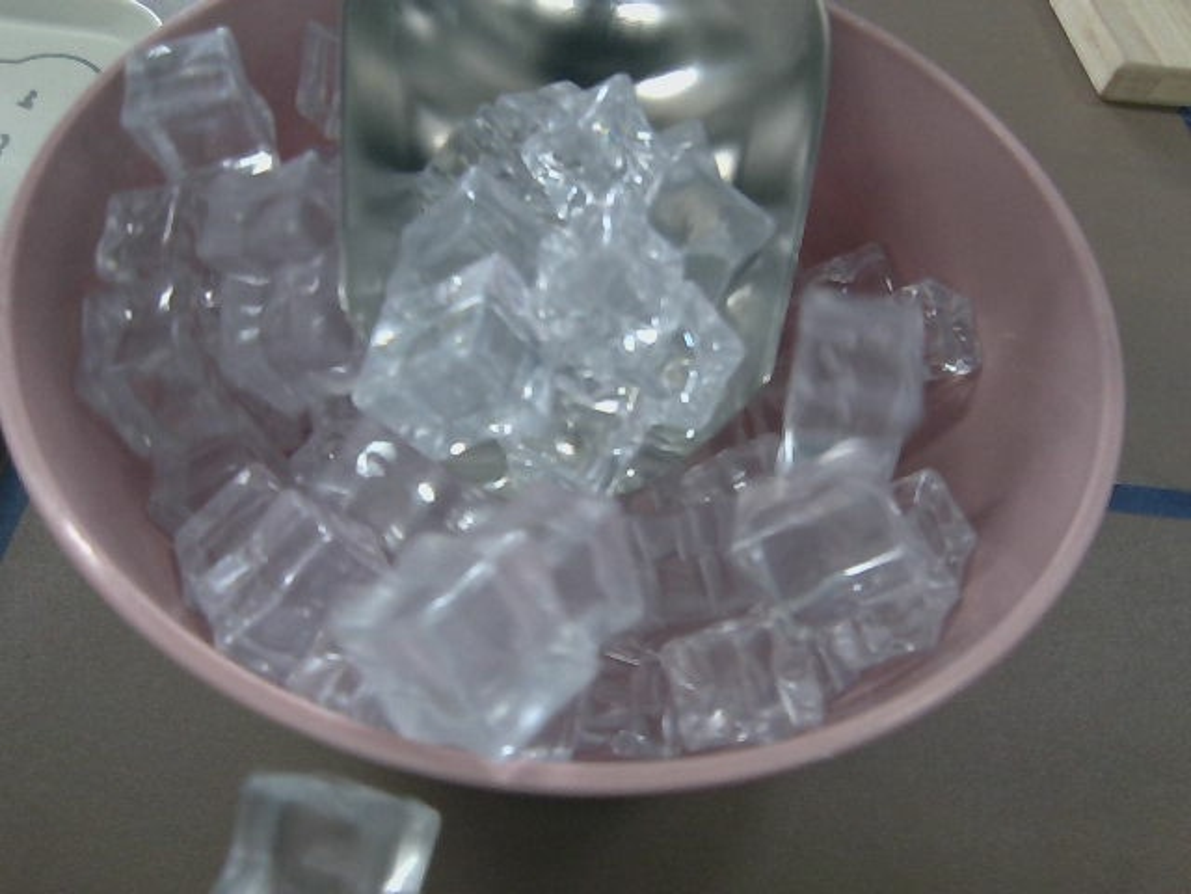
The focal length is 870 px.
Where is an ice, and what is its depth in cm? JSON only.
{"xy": [192, 110], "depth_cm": 17.4}
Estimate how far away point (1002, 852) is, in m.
0.205
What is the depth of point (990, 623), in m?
0.149
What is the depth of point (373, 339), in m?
0.177
